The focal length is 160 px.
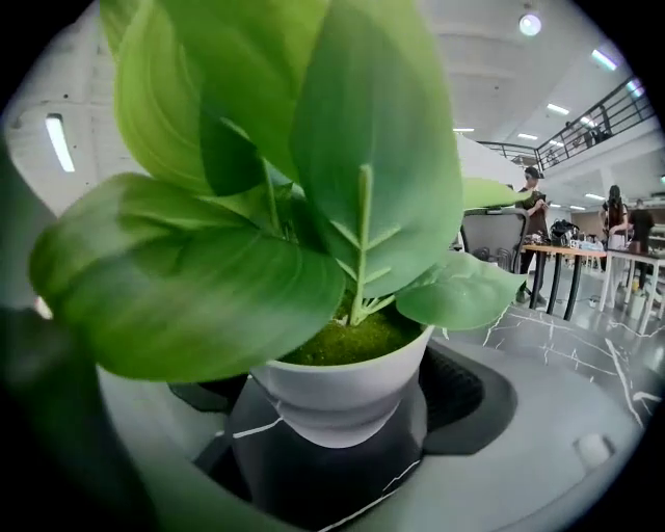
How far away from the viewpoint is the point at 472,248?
94.7cm
